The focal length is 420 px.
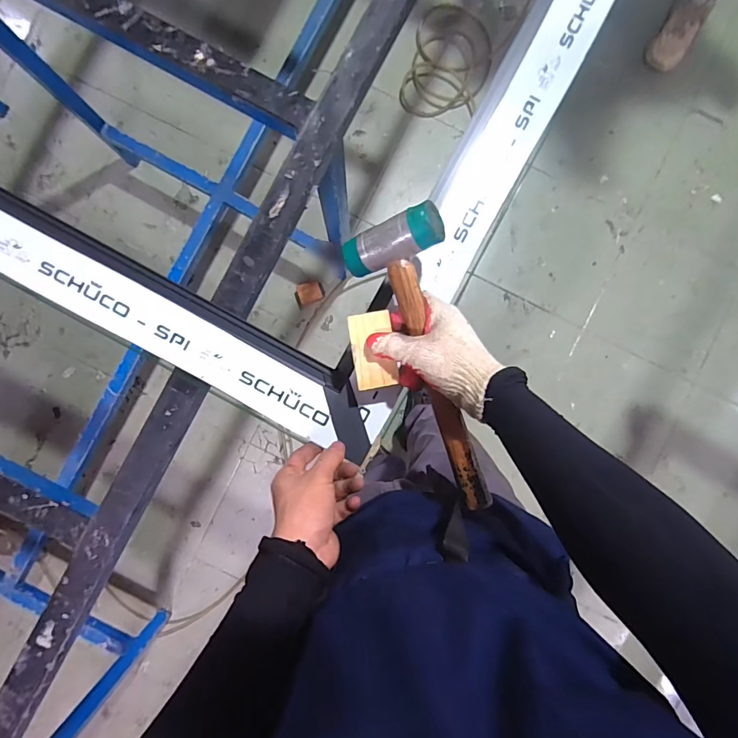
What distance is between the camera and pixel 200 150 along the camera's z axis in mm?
1325

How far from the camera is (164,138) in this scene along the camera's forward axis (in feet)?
4.338

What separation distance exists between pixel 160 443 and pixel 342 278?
0.922 m

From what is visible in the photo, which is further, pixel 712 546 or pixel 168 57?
pixel 168 57

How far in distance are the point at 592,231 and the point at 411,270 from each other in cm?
122.5

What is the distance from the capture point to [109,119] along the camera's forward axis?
1390 millimetres

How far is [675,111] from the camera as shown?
140.2 centimetres

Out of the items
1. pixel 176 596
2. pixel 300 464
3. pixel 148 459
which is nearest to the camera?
pixel 300 464

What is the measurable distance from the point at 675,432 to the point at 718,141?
0.975m

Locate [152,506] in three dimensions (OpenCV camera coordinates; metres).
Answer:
(-0.680, 0.432, 1.313)

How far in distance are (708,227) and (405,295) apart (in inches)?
58.63

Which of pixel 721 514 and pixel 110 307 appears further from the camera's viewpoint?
pixel 721 514

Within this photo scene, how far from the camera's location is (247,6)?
135.9cm

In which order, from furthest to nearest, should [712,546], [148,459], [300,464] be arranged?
[148,459]
[300,464]
[712,546]

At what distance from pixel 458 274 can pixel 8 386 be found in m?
1.533

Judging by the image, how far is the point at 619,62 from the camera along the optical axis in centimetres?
141.9

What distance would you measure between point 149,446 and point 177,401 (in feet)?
0.218

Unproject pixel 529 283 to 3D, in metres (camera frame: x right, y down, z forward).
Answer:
(0.525, -0.278, 1.363)

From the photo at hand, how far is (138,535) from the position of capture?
131.7cm

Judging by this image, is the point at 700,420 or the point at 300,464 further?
the point at 700,420

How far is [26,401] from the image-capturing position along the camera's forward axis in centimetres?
134.4

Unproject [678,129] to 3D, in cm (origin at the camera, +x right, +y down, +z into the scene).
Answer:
(102.5, -79.4, 138.7)

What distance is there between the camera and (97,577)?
21.05 inches
